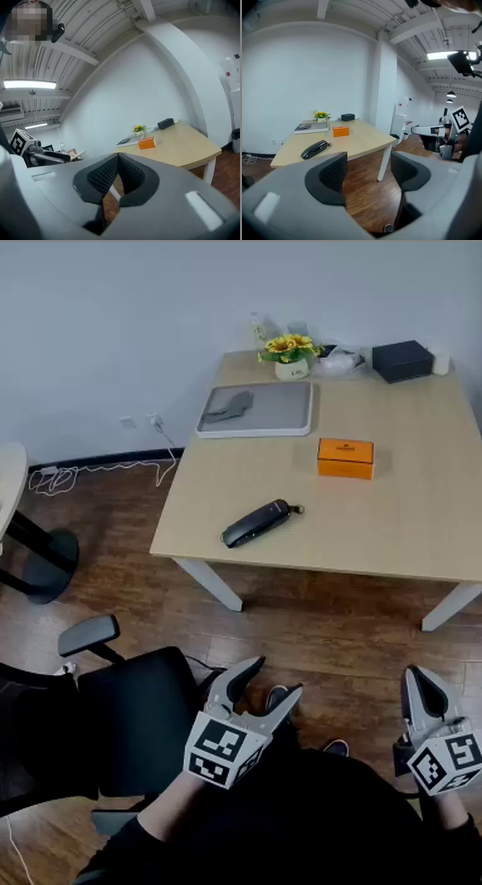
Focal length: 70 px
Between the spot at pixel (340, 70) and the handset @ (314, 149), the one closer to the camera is the handset @ (314, 149).
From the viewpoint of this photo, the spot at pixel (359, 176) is 3.4 feet away.
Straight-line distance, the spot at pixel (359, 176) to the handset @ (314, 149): 3.4 feet.
